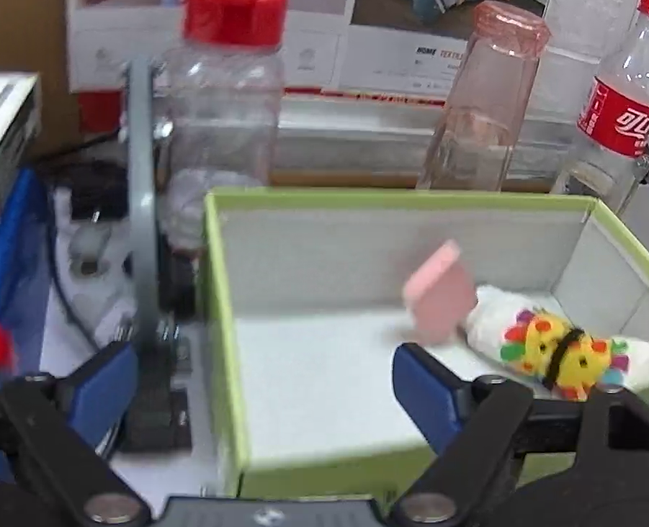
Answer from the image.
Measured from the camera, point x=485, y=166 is 34.3 centimetres away.
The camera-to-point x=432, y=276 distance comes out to 30.6 centimetres.
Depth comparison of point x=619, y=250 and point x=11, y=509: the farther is point x=619, y=250.
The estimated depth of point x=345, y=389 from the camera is 29.0 centimetres.
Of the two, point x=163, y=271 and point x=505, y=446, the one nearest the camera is point x=505, y=446.
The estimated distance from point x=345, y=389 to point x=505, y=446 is 21.5 centimetres.
